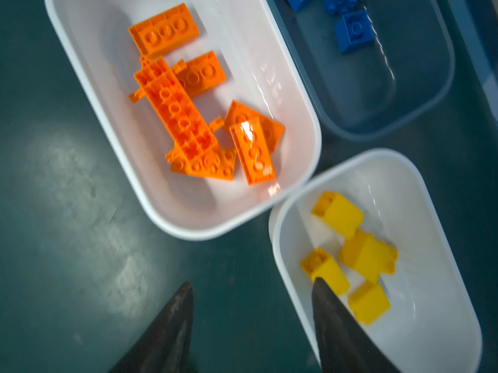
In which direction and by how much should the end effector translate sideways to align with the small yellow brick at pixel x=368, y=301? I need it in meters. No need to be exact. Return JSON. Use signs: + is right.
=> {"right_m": 0.14}
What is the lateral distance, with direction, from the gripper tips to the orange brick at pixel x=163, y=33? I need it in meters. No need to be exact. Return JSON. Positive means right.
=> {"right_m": -0.09}
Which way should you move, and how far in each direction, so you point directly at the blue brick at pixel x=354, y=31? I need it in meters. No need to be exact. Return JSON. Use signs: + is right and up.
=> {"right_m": 0.13, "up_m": 0.12}
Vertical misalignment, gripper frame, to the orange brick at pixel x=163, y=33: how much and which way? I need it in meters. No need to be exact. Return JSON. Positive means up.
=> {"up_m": 0.11}
